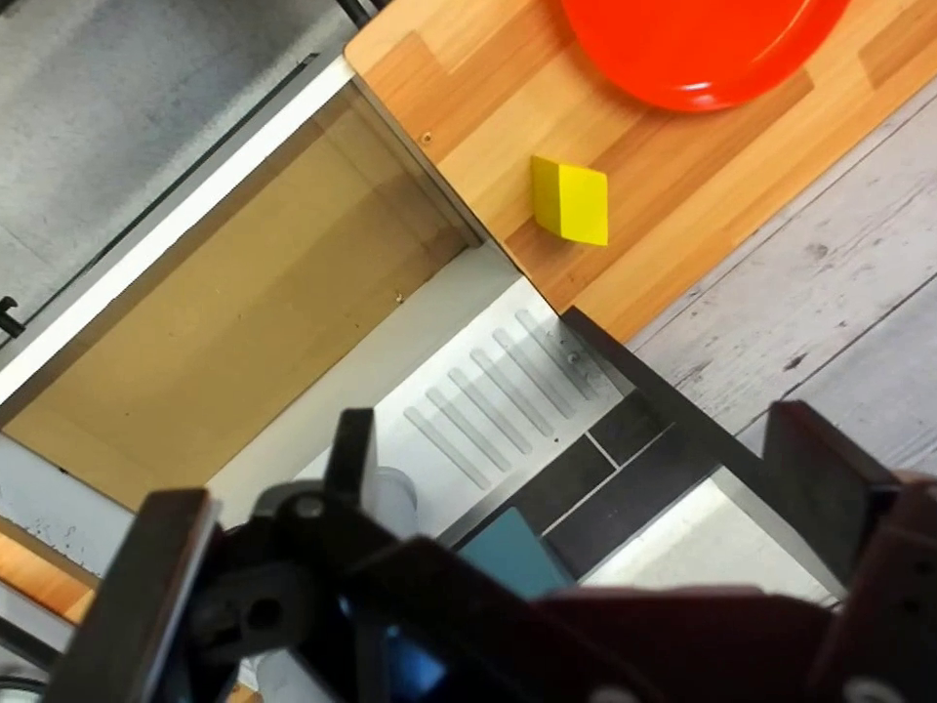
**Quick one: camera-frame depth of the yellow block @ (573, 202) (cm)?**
About 39 cm.

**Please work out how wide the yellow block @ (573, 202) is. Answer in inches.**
The yellow block @ (573, 202): about 2 in.

